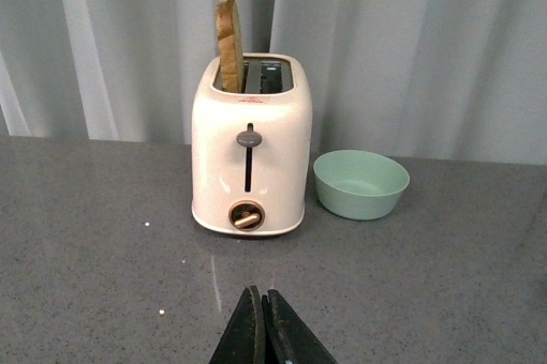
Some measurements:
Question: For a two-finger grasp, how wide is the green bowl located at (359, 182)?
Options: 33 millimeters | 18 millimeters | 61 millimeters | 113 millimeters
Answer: 113 millimeters

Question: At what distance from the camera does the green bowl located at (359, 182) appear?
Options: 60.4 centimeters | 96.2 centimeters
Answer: 60.4 centimeters

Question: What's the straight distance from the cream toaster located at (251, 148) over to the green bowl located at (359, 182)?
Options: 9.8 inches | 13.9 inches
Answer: 9.8 inches

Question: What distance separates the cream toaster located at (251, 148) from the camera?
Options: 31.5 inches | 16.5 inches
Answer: 16.5 inches

